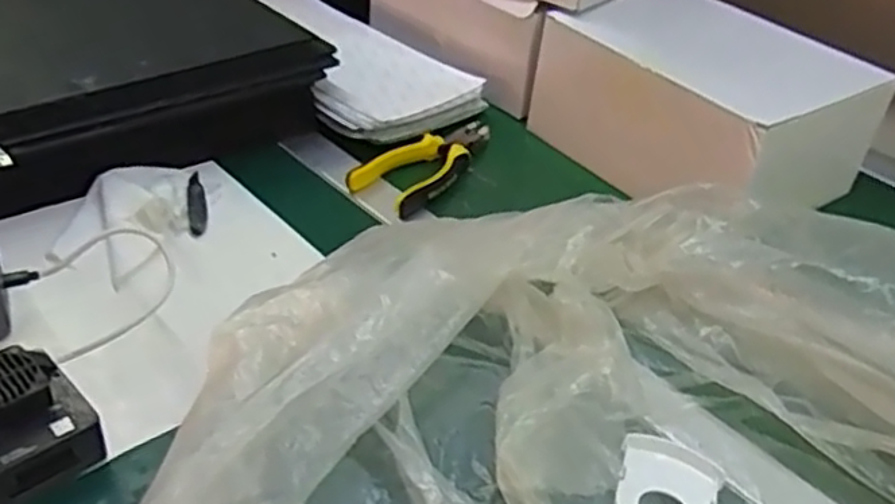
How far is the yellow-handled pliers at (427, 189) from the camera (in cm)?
72.5
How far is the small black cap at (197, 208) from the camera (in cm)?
64.3
